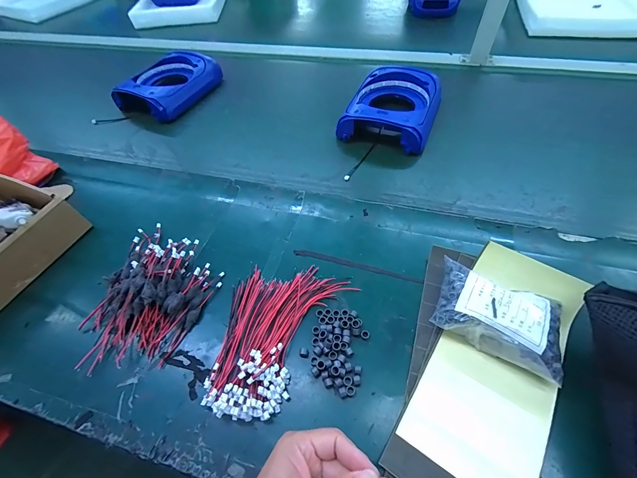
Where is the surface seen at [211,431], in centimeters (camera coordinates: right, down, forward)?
(-11.1, 20.1, 31.2)

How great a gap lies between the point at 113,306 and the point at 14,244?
0.515ft

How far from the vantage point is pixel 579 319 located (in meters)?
0.35

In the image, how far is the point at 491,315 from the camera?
0.31 meters

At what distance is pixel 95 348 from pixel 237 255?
200mm

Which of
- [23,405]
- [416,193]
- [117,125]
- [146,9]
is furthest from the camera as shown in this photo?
[146,9]

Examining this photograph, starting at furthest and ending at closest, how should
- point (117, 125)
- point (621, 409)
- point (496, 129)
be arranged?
point (117, 125) > point (496, 129) > point (621, 409)

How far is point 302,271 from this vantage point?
0.42m

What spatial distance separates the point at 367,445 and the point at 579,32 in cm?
100.8

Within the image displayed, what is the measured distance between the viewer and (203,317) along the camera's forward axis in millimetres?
391

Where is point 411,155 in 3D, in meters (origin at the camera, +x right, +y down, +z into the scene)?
(0.174, -0.156, 0.559)

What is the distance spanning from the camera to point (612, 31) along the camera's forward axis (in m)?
0.70

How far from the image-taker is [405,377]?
1.088 feet

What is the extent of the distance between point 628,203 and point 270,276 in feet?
1.83

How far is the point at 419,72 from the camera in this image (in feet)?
2.06

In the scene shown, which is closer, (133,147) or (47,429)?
(133,147)

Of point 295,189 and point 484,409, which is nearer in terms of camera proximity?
point 484,409

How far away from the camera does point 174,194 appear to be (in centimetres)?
52.7

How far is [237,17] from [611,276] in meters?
1.34

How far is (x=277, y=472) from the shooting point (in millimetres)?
222

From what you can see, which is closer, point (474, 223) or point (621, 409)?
point (621, 409)

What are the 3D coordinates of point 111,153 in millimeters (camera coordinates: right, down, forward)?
(-420, -173, 606)

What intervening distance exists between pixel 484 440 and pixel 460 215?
0.30 m
